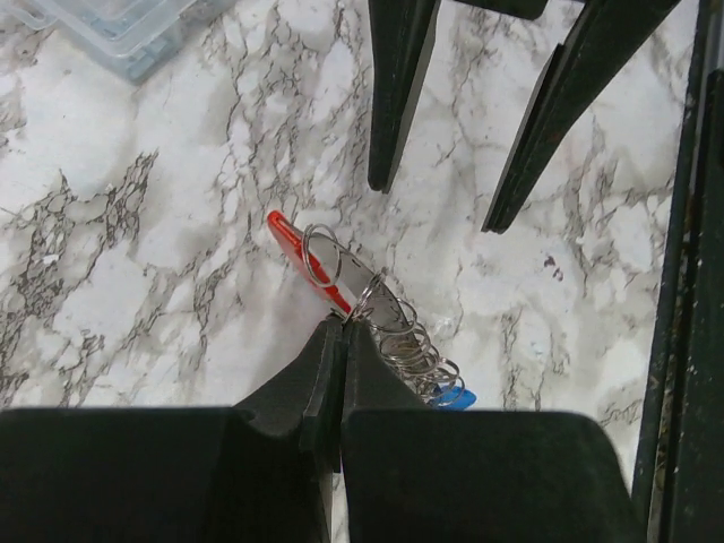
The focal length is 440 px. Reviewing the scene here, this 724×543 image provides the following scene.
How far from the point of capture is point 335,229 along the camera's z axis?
301 millimetres

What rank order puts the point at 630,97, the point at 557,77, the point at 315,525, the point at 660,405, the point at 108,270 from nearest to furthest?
1. the point at 315,525
2. the point at 557,77
3. the point at 108,270
4. the point at 660,405
5. the point at 630,97

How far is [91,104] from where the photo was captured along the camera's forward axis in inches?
11.45

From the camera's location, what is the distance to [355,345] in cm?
11.6

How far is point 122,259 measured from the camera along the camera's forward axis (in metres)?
0.270

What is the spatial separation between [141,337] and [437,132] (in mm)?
249

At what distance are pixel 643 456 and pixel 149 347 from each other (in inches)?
13.12

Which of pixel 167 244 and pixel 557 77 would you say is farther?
pixel 167 244

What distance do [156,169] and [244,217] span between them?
0.066m

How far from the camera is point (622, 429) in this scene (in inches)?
11.99

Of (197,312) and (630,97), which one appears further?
(630,97)

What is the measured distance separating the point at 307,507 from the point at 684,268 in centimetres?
39.6

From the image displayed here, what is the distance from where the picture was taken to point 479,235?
0.321 meters

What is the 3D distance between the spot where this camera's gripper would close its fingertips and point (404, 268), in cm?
16.0

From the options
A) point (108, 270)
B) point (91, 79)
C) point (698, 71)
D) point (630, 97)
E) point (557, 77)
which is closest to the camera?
point (557, 77)

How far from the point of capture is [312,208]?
0.302 meters

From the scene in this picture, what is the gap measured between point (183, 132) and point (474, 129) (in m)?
0.213

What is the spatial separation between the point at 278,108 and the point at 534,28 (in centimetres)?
24.0

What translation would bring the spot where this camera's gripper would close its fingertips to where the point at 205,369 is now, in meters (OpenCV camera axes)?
(-0.089, 0.036, 0.114)

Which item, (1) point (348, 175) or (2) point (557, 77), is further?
(1) point (348, 175)

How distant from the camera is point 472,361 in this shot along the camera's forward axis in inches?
11.65

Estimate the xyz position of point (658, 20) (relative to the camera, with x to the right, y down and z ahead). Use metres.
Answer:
(0.072, -0.063, 0.108)

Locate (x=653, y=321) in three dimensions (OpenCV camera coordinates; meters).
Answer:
(0.217, 0.034, 0.331)

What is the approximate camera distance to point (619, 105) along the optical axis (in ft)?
1.246

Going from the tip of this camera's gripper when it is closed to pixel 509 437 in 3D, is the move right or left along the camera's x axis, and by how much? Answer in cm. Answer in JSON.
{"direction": "right", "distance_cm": 1.7}

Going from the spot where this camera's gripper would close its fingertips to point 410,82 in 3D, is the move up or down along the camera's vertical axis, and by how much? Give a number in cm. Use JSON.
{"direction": "up", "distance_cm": 7.9}

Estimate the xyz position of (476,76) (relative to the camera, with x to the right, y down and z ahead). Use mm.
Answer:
(90, -163, 358)
